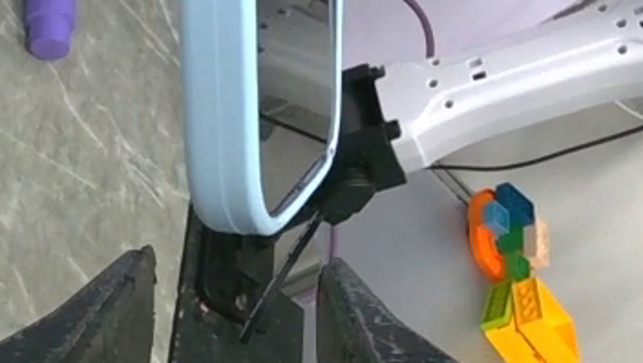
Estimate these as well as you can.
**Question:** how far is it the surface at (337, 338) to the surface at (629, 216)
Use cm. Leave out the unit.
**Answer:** 136.6

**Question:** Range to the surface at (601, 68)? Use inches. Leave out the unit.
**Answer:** 19.5

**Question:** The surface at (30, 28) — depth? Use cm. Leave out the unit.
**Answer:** 49.9

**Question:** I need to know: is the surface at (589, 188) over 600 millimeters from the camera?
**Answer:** Yes

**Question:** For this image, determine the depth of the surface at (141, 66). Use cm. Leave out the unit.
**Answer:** 60.0

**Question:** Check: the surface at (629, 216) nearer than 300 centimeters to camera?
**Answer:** Yes

